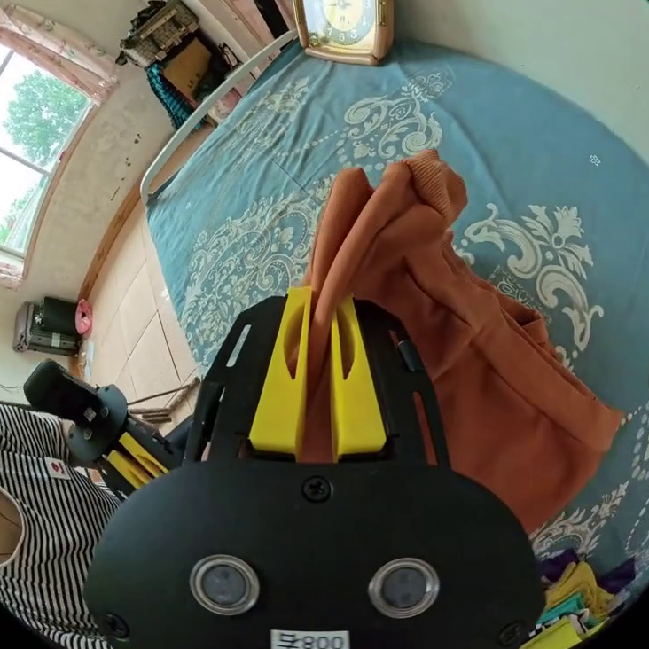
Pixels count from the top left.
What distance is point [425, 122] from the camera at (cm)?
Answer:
39.8 centimetres
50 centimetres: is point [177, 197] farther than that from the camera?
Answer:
Yep
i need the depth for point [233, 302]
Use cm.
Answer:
55.1 centimetres
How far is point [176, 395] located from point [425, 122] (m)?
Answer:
1.882 metres
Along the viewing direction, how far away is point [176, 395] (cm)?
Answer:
148.5 centimetres
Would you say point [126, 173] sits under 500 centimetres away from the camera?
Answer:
Yep
